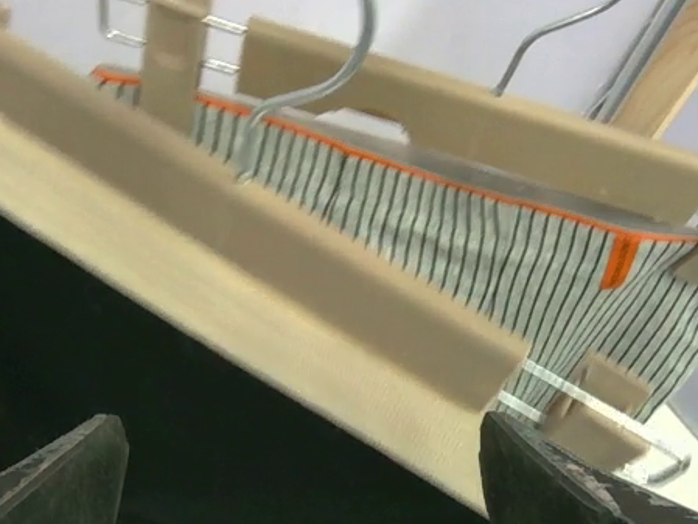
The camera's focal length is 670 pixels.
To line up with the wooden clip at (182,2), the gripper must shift left.
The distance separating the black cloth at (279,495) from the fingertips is 14.2 cm.
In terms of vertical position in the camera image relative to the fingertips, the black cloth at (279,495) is further down.
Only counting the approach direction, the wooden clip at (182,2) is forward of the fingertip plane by 15.7 cm.
